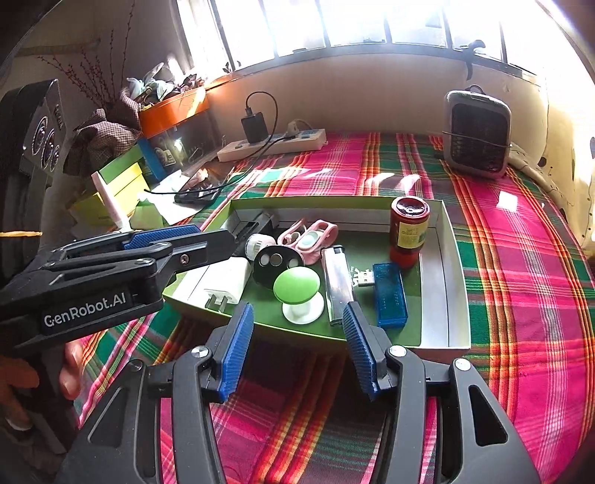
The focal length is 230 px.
Q1. is the spot at x=220, y=82 nearer to camera compared to the spot at x=138, y=346
[1] Yes
[2] No
A1. [2] No

Q2. Estimate depth: the spot at x=462, y=347.
[1] 6.3 cm
[2] 14.8 cm
[3] 9.6 cm
A2. [3] 9.6 cm

Q3. Find the distance between the spot at x=285, y=152 and the camera.
[1] 24.9 cm
[2] 82.3 cm
[3] 45.2 cm
A3. [3] 45.2 cm

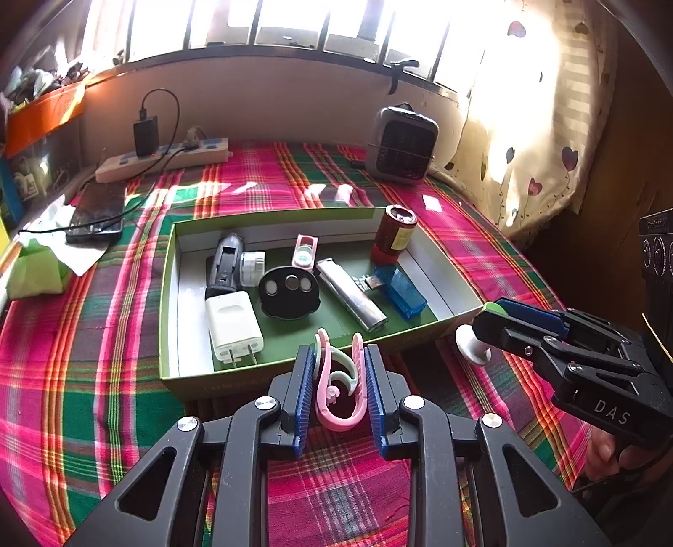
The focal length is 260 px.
Q4. is the spot at x=155, y=282 nearer to camera compared to the spot at x=484, y=361
[1] No
[2] Yes
A4. [1] No

Q5. Estimate depth: the spot at x=205, y=153.
[1] 10.8 cm
[2] 19.4 cm
[3] 34.8 cm
[4] 6.0 cm
A5. [3] 34.8 cm

Q6. Find the distance between the spot at x=404, y=80 and the camera.
[1] 24.4 cm
[2] 44.3 cm
A6. [2] 44.3 cm

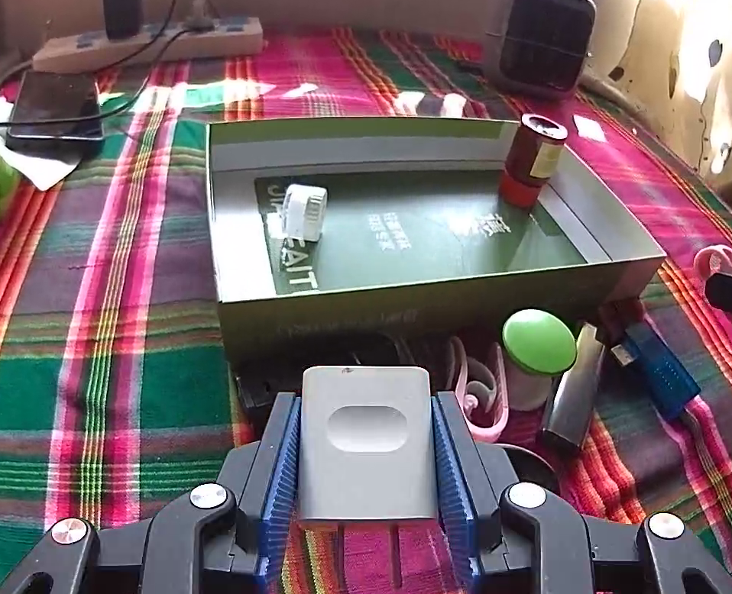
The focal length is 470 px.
Q7. Estimate depth: the spot at x=584, y=544.
[1] 6.2 cm
[2] 3.4 cm
[3] 11.3 cm
[4] 20.5 cm
A7. [1] 6.2 cm

Q8. Find the distance between the spot at x=125, y=197 and the camera.
[1] 57.9 cm
[2] 25.5 cm
[3] 38.4 cm
[4] 87.4 cm
A8. [2] 25.5 cm

